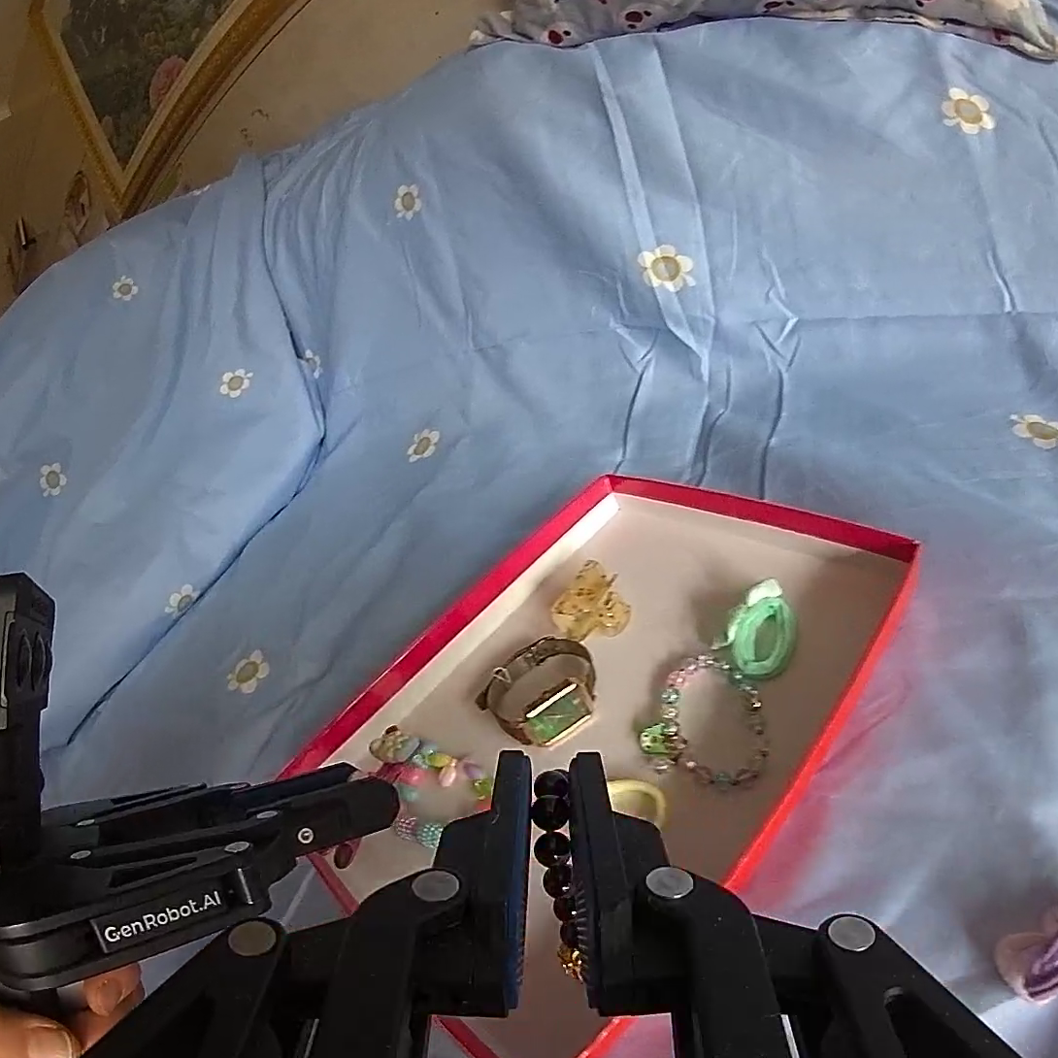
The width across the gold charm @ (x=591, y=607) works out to 36 millimeters.
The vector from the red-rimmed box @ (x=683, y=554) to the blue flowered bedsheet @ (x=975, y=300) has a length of 317 millimeters.
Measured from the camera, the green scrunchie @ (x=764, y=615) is 276 millimeters away.
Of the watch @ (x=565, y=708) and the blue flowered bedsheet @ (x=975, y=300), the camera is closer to the watch.
